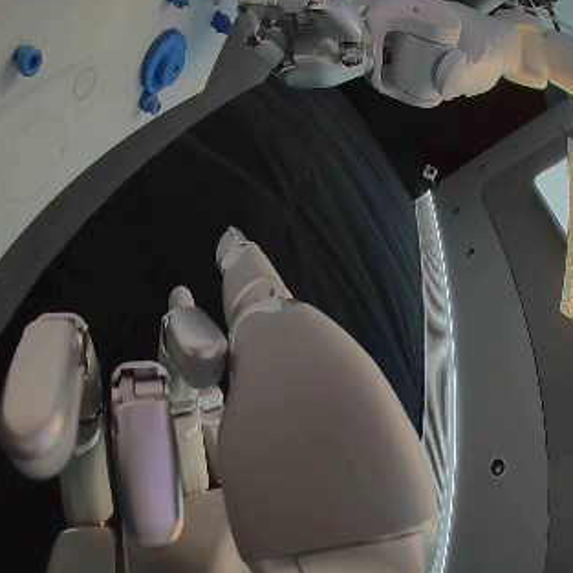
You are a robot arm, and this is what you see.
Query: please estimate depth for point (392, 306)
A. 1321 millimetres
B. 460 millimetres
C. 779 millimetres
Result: A.
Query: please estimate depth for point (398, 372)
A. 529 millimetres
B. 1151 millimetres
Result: B.
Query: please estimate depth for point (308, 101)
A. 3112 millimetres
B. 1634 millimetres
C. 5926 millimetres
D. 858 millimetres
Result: B.
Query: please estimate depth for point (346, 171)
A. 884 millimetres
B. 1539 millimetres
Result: B.
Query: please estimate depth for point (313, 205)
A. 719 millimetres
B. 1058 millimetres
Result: B.
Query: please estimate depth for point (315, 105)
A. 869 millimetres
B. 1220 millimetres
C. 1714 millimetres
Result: C.
